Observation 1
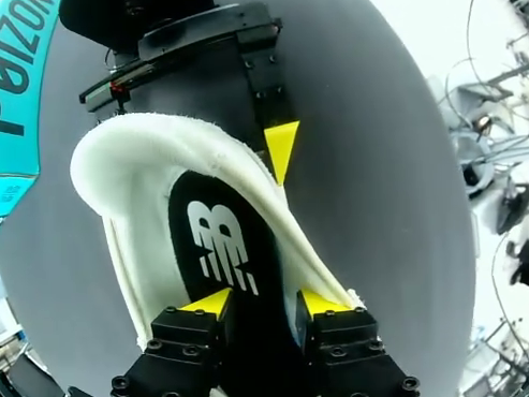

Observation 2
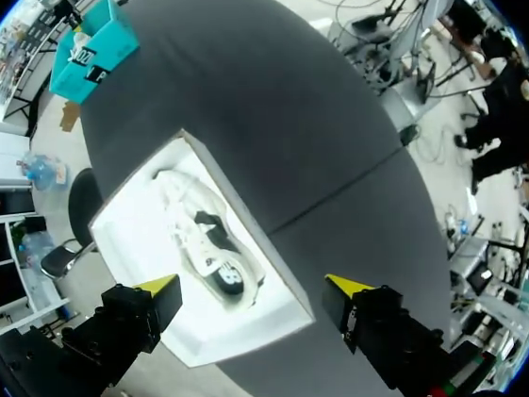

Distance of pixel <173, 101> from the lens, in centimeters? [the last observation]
Pixel <173, 101> is at a depth of 38 cm.
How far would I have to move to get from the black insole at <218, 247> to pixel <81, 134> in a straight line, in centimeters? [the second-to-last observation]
distance from the black insole at <218, 247> to pixel <81, 134> is roughly 18 cm
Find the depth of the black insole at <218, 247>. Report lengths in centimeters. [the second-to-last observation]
Seen from the camera, the black insole at <218, 247> lies at a depth of 12 cm.
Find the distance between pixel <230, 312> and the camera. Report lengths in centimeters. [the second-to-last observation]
The scene depth at pixel <230, 312> is 10 cm.
